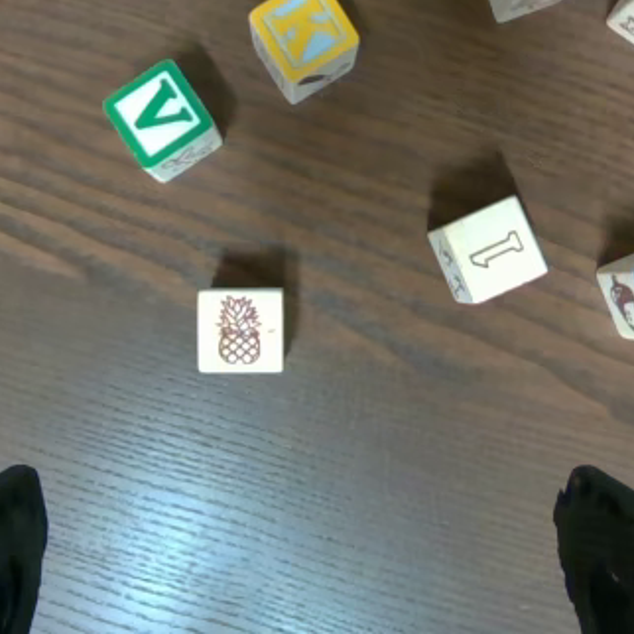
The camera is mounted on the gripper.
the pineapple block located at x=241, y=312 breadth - 3 cm.
